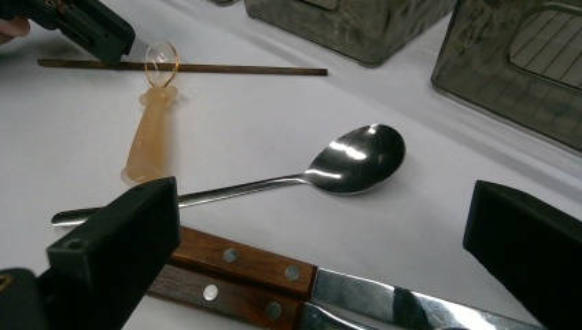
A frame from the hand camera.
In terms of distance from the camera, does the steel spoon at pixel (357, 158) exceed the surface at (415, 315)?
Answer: Yes.
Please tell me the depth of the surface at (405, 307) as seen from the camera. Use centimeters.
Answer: 11.4 centimeters.
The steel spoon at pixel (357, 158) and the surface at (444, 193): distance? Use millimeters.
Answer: 46 millimeters.
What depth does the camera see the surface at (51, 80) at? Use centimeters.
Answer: 24.6 centimeters.
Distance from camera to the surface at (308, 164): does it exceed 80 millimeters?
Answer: Yes.
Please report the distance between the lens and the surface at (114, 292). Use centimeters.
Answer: 6.1 centimeters.
